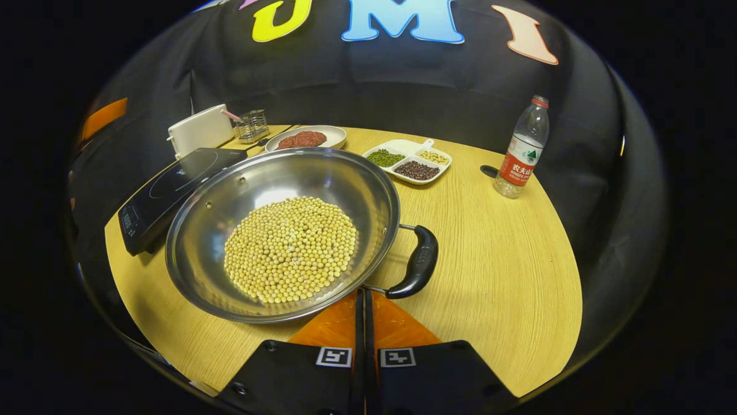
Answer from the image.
Prompt: Checking: how far is the spot at column 208, row 252 from the spot at column 485, row 256? Report lengths in cm.
Response: 35.1 cm

Prompt: Depth estimate for the spot at column 485, row 256, please. Report lengths in cm.
Response: 22.0 cm

Prompt: Can you tell if the spot at column 407, row 175 is closer to the camera than the spot at column 466, row 86?
Response: yes

Prompt: In this image, which is closer: the spot at column 479, row 145 or the spot at column 208, row 252?
Response: the spot at column 208, row 252

Prompt: which of the spot at column 289, row 326 and the spot at column 299, row 86 does the camera see from farther away
Response: the spot at column 299, row 86

Prompt: How far would I have to move to get from the spot at column 407, row 175 to the spot at column 466, row 86 in a straight line? Report lengths in cm.
Response: 37.5 cm

